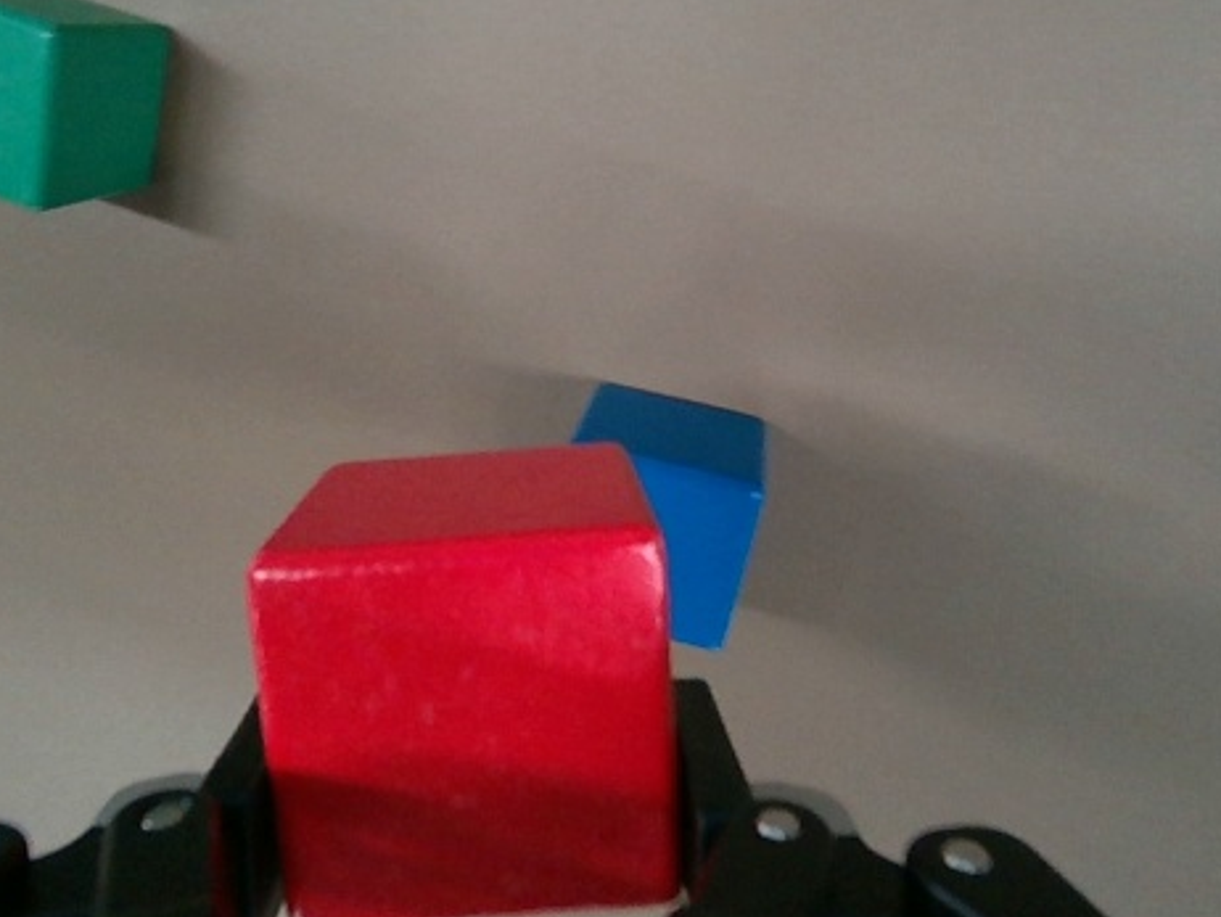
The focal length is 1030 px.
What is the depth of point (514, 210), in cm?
28.9
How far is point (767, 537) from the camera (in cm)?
30.1
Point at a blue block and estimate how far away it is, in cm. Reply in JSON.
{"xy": [699, 453], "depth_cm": 26.0}
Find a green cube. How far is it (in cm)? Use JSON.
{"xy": [27, 88], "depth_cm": 25.6}
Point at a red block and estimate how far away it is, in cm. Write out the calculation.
Position in the image: (458, 611)
Opposite edges: (263, 703), (666, 669)
Size in pixels = √((666 − 263)² + (703 − 669)²) = 404 px
Physical size ≈ 4.8 cm
Distance from the camera = focal length × physical size / size in pixels = 1030 × 4.8 / 404 = 12.2 cm
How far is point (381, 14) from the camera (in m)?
0.281
